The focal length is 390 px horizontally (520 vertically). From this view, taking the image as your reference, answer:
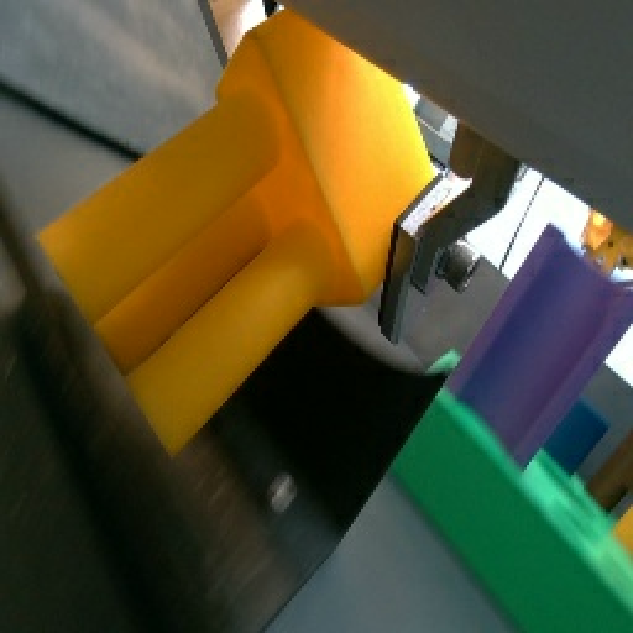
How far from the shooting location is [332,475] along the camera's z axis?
15.9cm

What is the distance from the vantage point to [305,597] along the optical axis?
5.21 inches

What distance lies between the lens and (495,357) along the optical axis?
9.68 inches

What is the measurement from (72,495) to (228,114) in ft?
0.284

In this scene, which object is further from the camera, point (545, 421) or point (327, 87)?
point (545, 421)

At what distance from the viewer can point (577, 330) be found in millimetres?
232

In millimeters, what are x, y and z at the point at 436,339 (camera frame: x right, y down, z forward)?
(182, 25, 551)

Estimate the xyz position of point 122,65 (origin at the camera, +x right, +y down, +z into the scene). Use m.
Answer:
(-0.157, -0.159, 0.322)

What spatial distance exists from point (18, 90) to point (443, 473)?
1.072 feet

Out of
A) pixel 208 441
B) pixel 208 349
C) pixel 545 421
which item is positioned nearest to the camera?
pixel 208 349

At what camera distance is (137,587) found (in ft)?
0.307

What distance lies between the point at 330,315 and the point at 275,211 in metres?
0.050

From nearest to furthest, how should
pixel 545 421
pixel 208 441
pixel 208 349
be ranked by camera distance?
pixel 208 349 < pixel 208 441 < pixel 545 421

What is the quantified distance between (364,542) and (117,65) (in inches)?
13.02

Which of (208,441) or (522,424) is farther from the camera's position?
(522,424)

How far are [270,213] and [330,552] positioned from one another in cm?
9.6

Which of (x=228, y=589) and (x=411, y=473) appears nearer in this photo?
(x=228, y=589)

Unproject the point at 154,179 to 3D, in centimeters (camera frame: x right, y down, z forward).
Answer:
(-3.9, -2.6, 9.6)

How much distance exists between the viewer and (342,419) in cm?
15.7

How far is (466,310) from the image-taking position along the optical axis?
0.544m

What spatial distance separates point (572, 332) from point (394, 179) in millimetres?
175

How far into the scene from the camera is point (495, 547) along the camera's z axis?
218 mm

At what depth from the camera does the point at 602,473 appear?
14.06 inches
